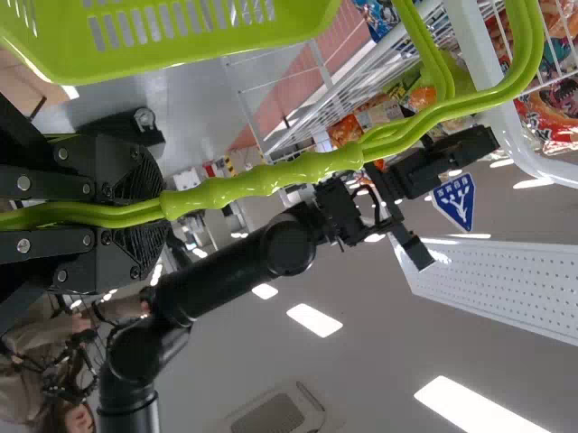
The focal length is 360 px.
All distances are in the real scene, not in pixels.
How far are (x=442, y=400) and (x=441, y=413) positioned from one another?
3.70 inches

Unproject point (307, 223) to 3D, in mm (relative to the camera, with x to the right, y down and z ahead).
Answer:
(26, 14, 487)

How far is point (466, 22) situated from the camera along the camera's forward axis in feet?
0.867

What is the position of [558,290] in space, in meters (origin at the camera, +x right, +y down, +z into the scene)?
(0.443, 0.127, 0.576)

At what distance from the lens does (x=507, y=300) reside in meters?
0.695

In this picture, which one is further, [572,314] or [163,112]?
[163,112]

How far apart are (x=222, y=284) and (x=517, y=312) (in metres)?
0.574

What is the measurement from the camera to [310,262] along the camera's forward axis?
0.472 m

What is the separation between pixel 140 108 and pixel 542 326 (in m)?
2.671

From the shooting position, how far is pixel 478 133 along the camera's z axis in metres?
0.423

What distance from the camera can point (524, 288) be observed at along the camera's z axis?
25.17 inches

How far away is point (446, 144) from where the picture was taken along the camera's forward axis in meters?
0.454

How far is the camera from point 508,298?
686 mm

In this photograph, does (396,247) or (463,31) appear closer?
(463,31)

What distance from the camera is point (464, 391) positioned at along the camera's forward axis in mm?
2217

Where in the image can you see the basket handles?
(271,178)

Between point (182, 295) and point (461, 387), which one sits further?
point (461, 387)

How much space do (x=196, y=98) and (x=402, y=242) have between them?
2823 millimetres
